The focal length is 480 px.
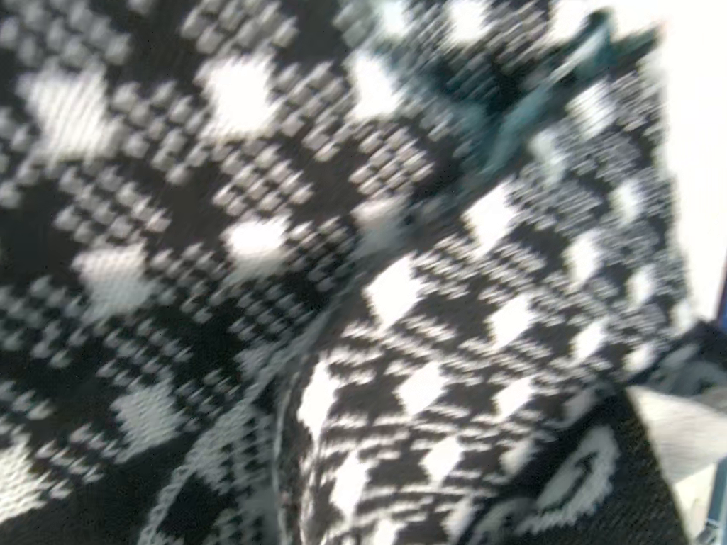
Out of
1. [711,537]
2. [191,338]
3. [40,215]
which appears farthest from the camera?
[711,537]

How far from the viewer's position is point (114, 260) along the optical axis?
0.106m

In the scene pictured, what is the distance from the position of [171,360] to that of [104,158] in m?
0.047

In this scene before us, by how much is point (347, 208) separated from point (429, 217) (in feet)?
0.092

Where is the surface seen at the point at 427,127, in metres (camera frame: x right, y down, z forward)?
(0.017, -0.039, 0.153)

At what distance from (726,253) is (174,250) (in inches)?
21.70

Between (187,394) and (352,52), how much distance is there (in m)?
0.095

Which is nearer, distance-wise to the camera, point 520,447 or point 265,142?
point 265,142

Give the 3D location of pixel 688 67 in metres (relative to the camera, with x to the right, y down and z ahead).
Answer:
(0.213, -0.124, 0.380)

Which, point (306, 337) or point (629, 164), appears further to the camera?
point (629, 164)

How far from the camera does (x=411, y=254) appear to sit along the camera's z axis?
0.458ft

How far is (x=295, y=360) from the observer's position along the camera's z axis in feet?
0.400

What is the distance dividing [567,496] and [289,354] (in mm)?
139

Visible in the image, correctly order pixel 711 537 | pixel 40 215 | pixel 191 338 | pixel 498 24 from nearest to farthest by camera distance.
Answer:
pixel 40 215
pixel 191 338
pixel 498 24
pixel 711 537

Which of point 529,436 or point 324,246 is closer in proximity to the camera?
point 324,246

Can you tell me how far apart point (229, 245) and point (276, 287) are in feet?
0.057

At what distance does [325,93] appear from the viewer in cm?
13.0

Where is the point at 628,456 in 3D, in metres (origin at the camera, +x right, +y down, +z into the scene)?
(0.105, 0.071, 0.201)

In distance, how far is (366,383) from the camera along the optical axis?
5.60 inches

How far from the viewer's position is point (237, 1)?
114 mm

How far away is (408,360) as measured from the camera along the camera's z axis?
0.151 metres

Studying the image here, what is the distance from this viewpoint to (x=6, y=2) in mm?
90

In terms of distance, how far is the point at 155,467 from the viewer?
0.378 feet
